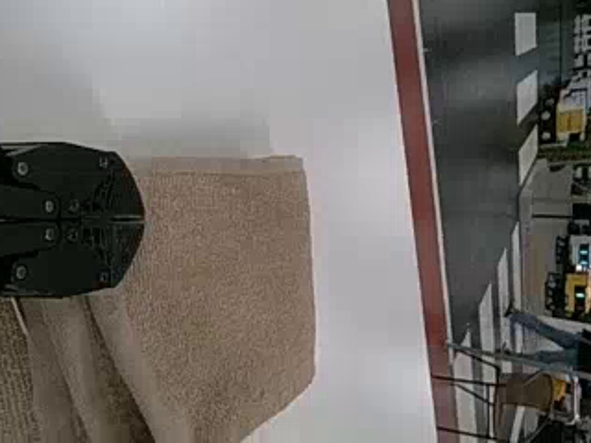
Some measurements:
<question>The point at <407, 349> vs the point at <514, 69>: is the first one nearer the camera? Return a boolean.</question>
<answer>true</answer>
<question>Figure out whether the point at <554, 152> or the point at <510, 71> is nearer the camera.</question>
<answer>point at <510, 71></answer>
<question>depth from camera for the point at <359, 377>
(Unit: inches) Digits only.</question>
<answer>18.4</answer>
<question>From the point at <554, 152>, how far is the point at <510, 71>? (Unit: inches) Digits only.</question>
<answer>117.9</answer>
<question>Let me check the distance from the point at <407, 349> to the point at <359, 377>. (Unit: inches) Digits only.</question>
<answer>5.2</answer>
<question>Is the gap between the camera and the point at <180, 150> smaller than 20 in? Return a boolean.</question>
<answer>true</answer>
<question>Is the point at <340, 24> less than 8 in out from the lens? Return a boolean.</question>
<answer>false</answer>
